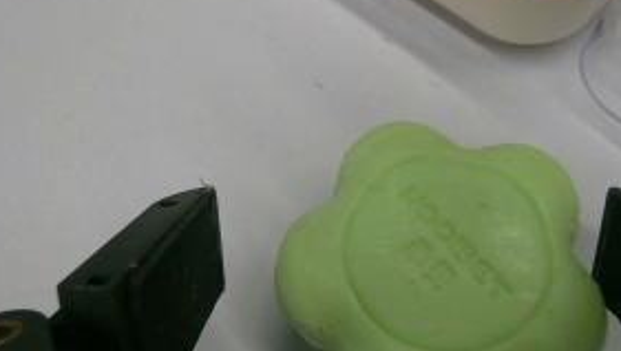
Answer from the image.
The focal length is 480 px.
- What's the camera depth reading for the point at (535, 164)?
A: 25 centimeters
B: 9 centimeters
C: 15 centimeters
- B
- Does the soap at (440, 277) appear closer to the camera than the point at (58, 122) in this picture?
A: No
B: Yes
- B
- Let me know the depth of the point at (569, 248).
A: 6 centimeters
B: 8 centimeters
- B
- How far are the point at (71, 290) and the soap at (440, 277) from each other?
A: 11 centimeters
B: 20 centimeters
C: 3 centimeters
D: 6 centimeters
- D
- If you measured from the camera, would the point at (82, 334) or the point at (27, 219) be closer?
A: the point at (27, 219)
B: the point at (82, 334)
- B
